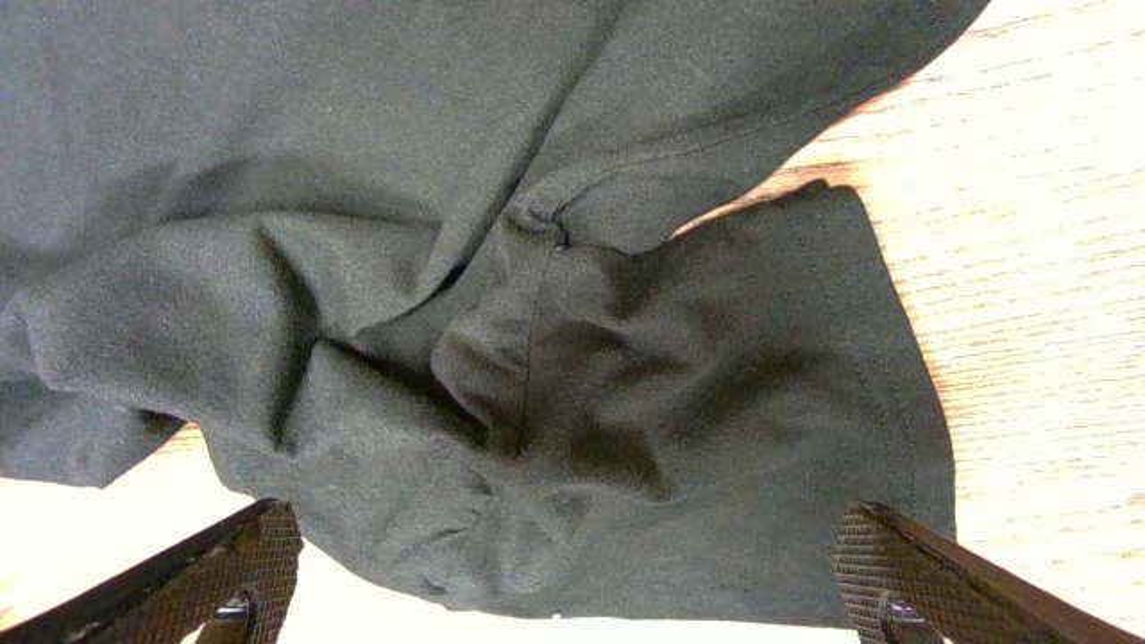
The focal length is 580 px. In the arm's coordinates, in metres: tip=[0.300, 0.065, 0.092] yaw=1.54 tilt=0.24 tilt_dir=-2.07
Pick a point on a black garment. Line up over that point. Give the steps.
Black garment: at (347, 203)
Spot straight below the gripper: (634, 331)
Error right in the image ≈ -0.099 m
Error up in the image ≈ 0.038 m
Image right, in the arm's axes = (cos(yaw), sin(yaw)) = (cos(1.54), sin(1.54)) = (0.031, 1.000)
Image up, in the arm's axes = (-sin(yaw), cos(yaw)) = (-1.000, 0.031)
Move = error right × image right + error up × image up = -0.099 × (0.031, 1.000) + 0.038 × (-1.000, 0.031) = (-0.041, -0.098) m
New position = tip + move = (0.300, 0.065) + (-0.041, -0.098) = (0.259, -0.033) m
Distance to move = √((-0.041)² + (-0.098)²) = 0.106 m
Already lined up (within 0.02 m)? 0.106 ≥ 0.02, so no
